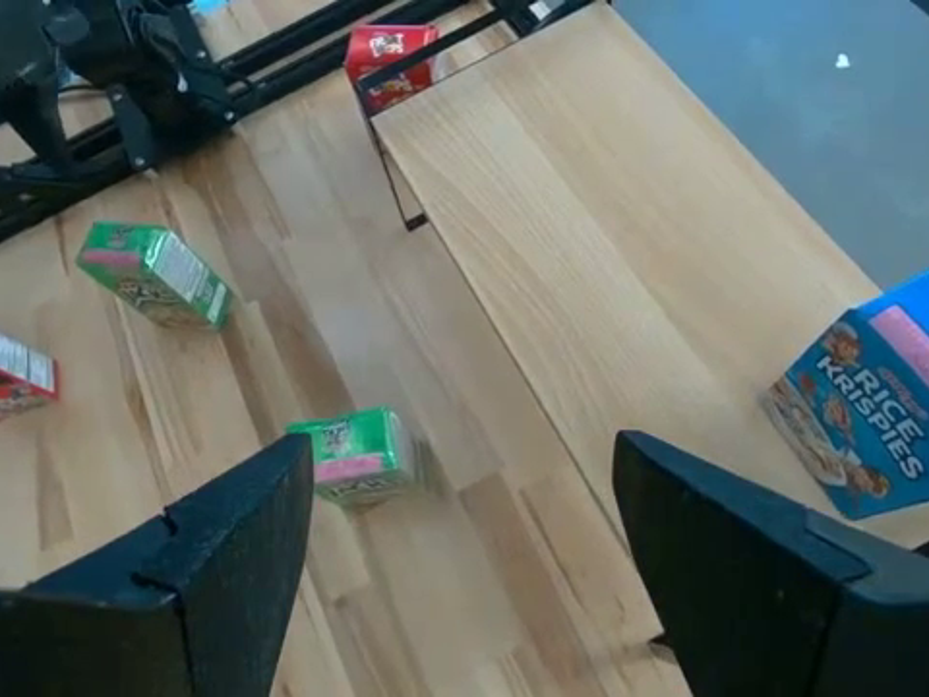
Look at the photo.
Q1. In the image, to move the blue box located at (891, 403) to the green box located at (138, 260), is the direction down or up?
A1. up

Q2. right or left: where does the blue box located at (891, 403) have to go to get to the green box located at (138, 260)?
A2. left

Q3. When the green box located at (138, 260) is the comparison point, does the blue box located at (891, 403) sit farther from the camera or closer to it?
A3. closer

